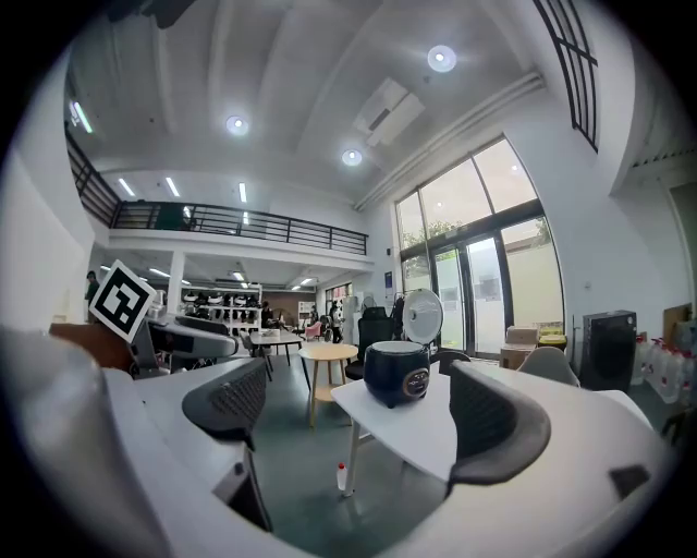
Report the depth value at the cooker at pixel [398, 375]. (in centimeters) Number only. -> 61.1
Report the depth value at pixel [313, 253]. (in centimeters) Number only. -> 544.1
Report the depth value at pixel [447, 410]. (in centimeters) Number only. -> 52.6
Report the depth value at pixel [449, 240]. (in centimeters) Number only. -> 409.0
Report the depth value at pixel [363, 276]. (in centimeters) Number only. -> 728.7
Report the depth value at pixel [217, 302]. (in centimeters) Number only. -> 409.8
